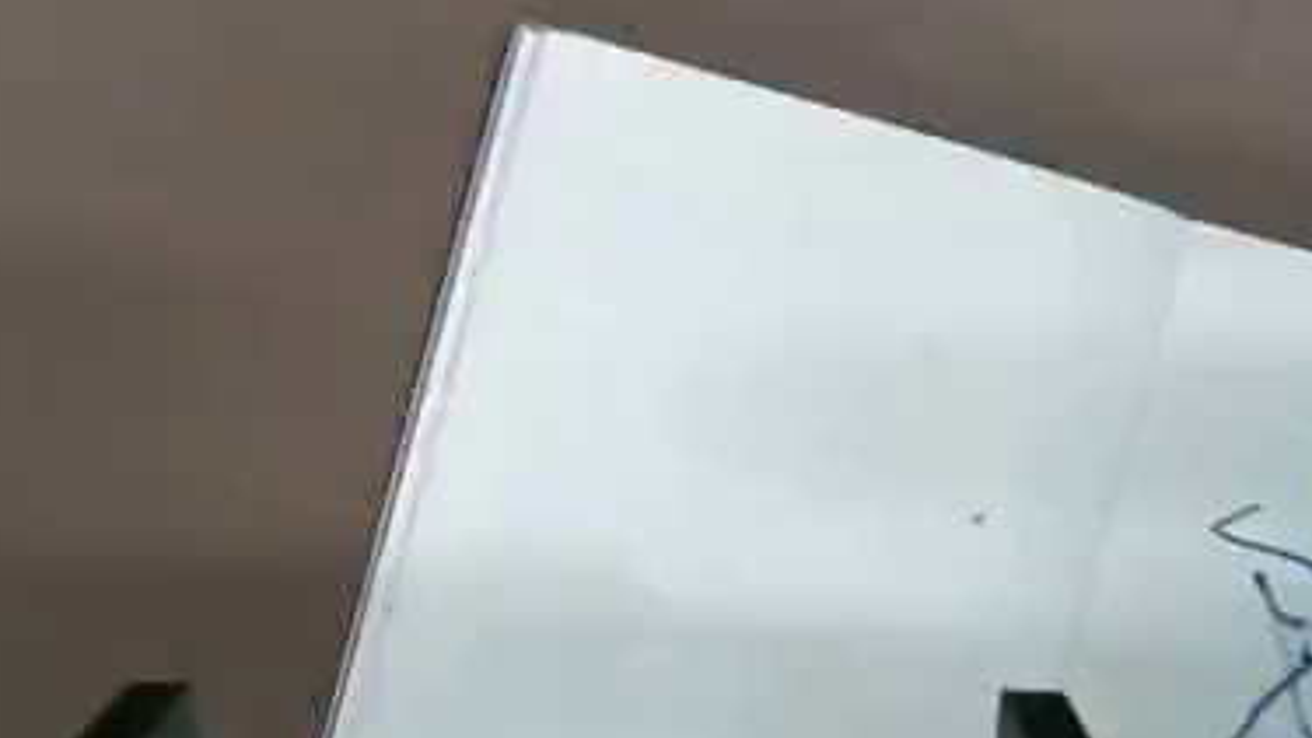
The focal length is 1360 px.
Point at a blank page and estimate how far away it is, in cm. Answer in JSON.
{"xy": [778, 568], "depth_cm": 27.5}
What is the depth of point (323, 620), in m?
0.273
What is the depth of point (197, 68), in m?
0.263
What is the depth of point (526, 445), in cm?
27.0
